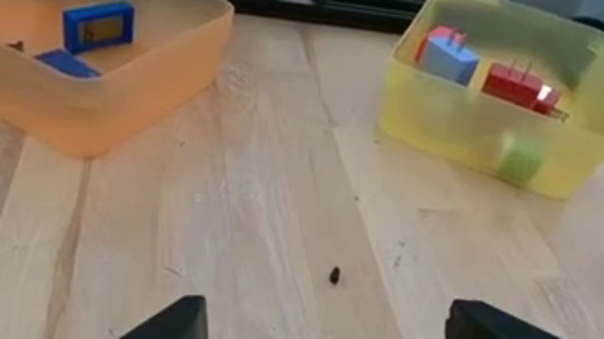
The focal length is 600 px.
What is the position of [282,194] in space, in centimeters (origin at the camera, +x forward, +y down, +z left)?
(42.0, 1.8, 1.5)

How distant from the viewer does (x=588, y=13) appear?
3568 millimetres

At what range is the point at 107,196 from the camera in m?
0.378

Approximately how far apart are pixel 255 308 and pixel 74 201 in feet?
0.445

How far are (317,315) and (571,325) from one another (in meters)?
0.167

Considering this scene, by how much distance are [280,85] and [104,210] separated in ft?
0.755

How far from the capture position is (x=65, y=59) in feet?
1.506

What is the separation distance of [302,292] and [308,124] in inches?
7.41

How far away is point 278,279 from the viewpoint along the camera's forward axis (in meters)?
0.354

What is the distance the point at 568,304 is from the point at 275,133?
0.245 meters

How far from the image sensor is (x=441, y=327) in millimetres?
352

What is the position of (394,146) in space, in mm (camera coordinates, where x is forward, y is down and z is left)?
(503, -18, -76)

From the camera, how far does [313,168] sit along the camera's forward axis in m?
0.454

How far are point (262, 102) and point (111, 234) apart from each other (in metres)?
0.206

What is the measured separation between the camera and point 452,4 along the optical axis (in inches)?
26.31

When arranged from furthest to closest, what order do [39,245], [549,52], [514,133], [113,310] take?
[549,52] → [514,133] → [39,245] → [113,310]

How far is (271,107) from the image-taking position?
0.512 meters

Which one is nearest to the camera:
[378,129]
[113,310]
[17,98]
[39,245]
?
[113,310]

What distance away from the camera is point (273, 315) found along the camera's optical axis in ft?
1.085

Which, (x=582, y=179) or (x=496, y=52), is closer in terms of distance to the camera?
(x=582, y=179)

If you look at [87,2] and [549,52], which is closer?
[87,2]

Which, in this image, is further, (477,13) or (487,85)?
(477,13)

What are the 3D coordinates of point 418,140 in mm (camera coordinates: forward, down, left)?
(507, -23, -96)
